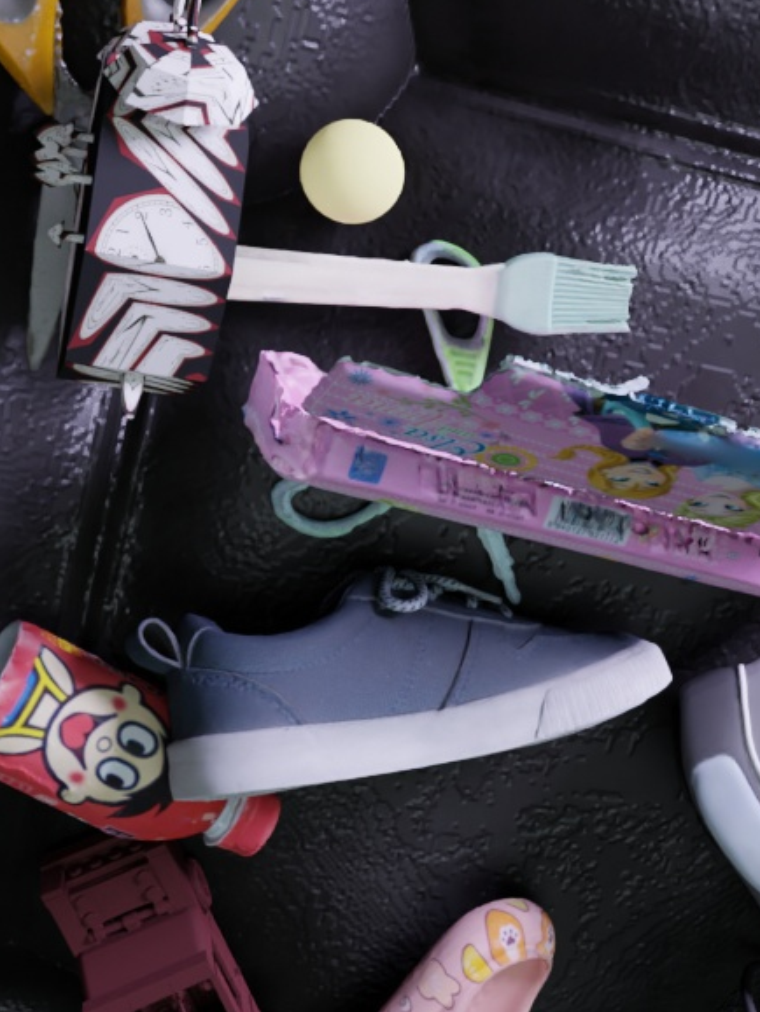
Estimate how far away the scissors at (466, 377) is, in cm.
69.3
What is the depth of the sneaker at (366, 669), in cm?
68.4
